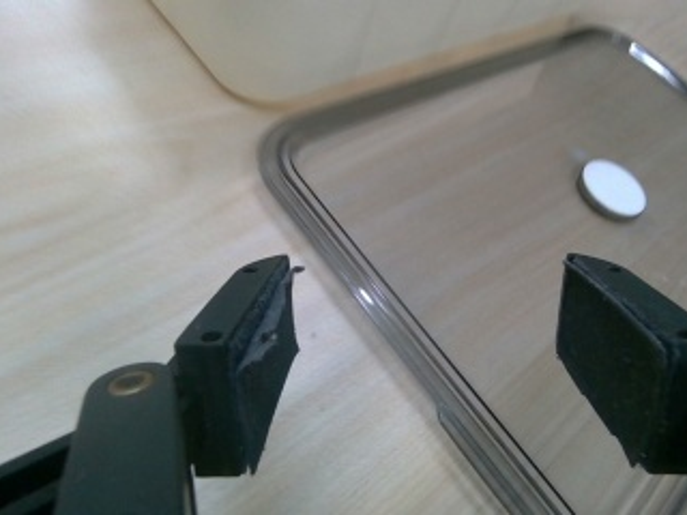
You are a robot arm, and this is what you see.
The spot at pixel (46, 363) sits 14.1 centimetres from the camera.
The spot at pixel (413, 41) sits 22.6 centimetres from the camera.
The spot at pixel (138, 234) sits 16.7 centimetres from the camera.
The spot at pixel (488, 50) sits 27.4 centimetres from the camera.
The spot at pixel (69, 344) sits 14.5 centimetres from the camera.
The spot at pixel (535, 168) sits 22.7 centimetres from the camera.
